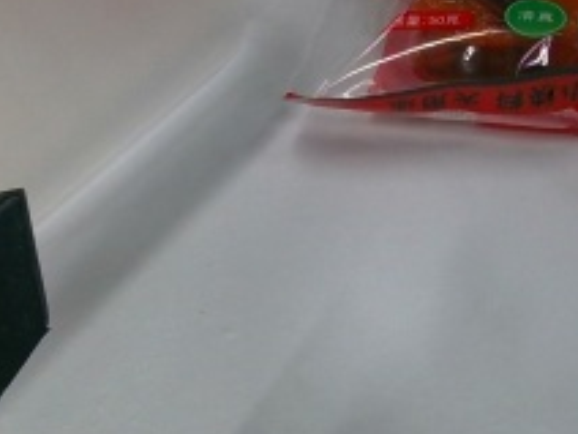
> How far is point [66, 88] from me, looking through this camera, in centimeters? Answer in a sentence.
By my estimate, point [66, 88] is 16.4cm from the camera.
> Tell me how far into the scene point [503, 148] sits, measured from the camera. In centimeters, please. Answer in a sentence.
The scene depth at point [503, 148] is 17.8cm.
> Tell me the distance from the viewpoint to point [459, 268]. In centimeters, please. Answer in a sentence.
In camera coordinates, point [459, 268] has a depth of 15.6cm.
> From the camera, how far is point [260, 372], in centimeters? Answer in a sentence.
Point [260, 372] appears at a camera distance of 14.7cm.
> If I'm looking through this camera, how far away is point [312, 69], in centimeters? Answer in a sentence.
Relative to the camera, point [312, 69] sits at a depth of 20.9cm.
